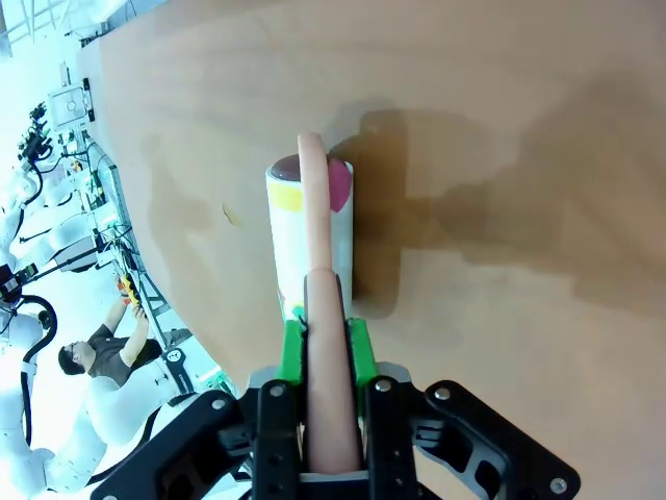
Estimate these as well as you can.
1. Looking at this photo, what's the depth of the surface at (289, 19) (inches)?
7.5 inches
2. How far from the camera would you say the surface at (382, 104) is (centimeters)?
17.1 centimeters
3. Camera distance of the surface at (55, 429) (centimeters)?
255.1 centimeters
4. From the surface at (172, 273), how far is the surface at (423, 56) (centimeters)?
59.8 centimeters
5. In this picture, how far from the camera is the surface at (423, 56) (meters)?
0.144 meters
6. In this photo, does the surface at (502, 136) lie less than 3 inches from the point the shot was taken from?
nope
